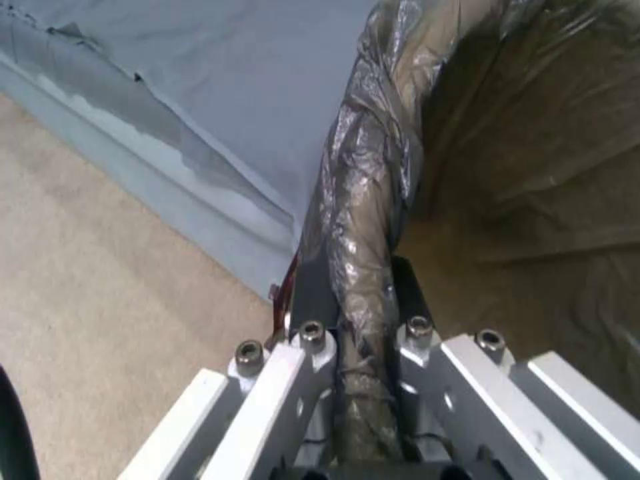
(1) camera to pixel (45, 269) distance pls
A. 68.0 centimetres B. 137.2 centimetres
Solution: A
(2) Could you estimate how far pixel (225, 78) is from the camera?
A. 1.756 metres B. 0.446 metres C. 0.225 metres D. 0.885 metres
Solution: B
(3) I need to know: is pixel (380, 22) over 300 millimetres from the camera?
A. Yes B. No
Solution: B
